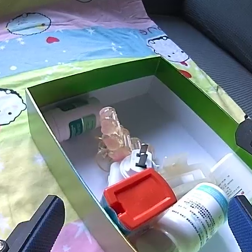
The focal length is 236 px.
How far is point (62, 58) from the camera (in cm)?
37.8
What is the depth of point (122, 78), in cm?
31.5
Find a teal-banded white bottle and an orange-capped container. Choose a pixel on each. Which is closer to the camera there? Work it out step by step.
Teal-banded white bottle: at (198, 216), depth ≈ 20.2 cm
Orange-capped container: at (140, 203), depth ≈ 16.4 cm
Comparison: 16.4 < 20.2
Closer: orange-capped container
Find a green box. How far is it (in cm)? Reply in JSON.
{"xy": [57, 147], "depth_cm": 18.9}
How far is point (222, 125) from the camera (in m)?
0.298
